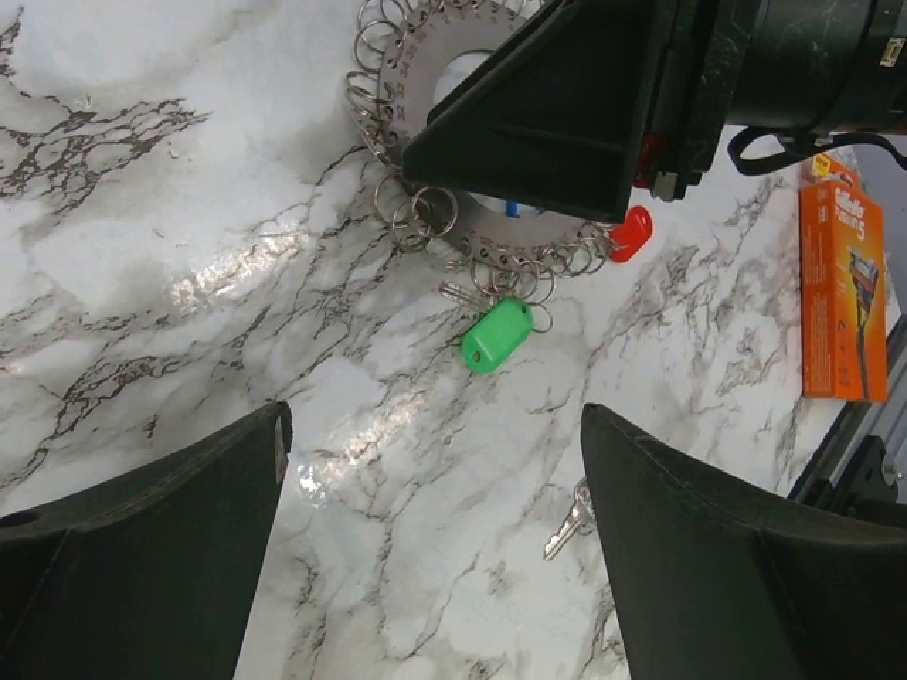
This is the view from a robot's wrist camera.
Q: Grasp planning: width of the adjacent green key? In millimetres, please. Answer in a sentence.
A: It's about 22 mm across.
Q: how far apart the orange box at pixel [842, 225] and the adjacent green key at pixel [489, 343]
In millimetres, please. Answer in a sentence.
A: My estimate is 375 mm.
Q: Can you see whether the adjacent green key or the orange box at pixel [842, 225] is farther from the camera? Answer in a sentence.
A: The orange box, it's more distant.
